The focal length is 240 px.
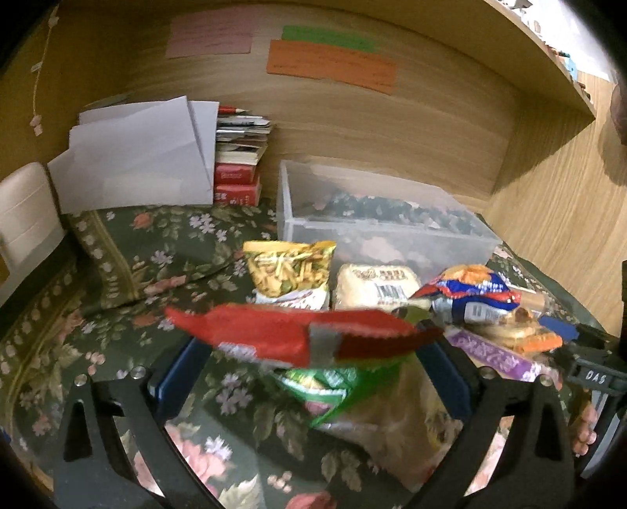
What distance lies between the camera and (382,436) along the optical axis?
0.082m

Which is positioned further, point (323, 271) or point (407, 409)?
point (323, 271)

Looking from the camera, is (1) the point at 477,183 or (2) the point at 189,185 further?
(1) the point at 477,183

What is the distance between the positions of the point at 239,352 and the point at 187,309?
120 mm

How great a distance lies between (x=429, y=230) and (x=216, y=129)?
0.830 feet

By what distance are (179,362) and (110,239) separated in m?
0.211

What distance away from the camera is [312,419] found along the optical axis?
11.6 centimetres

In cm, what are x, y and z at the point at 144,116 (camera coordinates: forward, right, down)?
(18.6, -18.9, -15.3)

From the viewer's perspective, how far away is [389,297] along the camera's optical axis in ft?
0.584

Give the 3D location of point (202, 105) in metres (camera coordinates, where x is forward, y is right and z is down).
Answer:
(0.212, -0.124, -0.166)

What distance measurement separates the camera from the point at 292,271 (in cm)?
17.2

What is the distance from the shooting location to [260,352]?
3.00 inches

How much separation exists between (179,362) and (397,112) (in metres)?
0.436

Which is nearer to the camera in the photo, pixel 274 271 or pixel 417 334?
pixel 417 334

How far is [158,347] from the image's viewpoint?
0.130 metres

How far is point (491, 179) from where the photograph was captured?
1.400 ft

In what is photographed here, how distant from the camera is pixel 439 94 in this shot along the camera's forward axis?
318 millimetres
